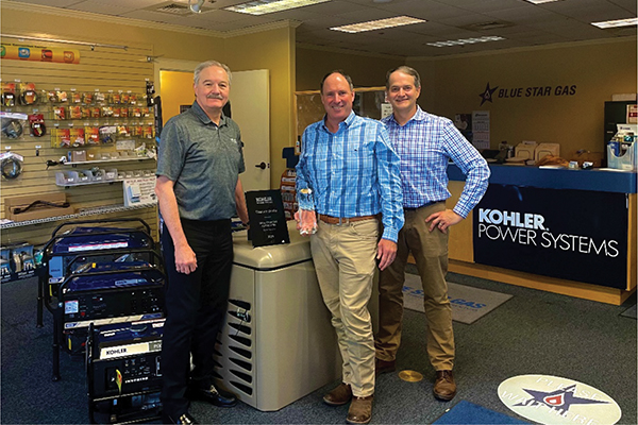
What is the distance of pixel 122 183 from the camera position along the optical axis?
21.1 ft

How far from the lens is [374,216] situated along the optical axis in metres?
2.66

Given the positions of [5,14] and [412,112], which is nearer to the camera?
[412,112]

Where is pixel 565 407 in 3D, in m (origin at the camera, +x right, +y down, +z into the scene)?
(1.23, 0.98, 2.78)

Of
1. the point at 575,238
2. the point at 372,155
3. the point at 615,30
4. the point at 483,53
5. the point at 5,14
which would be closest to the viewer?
the point at 372,155

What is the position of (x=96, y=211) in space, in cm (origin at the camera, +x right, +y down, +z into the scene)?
(-240, -1, 600)

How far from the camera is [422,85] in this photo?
36.4 ft

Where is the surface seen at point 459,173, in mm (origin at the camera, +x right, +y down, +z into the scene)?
(1312, -362, 5180)

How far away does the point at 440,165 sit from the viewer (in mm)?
2840

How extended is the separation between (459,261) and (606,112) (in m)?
5.17

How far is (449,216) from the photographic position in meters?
2.79

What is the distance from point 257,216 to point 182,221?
0.39m

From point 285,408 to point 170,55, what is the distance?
5.44 metres

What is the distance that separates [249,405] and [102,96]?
14.9 feet

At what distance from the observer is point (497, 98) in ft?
34.0

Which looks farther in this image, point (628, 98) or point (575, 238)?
point (628, 98)

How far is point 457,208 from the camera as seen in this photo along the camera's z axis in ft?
9.26

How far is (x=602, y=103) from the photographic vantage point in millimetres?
9062

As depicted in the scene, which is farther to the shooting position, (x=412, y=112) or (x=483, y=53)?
(x=483, y=53)

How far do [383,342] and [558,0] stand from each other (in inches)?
185

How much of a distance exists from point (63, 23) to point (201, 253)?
458 cm

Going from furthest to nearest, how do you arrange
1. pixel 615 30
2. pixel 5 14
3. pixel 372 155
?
pixel 615 30 → pixel 5 14 → pixel 372 155

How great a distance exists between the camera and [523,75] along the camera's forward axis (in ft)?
32.6
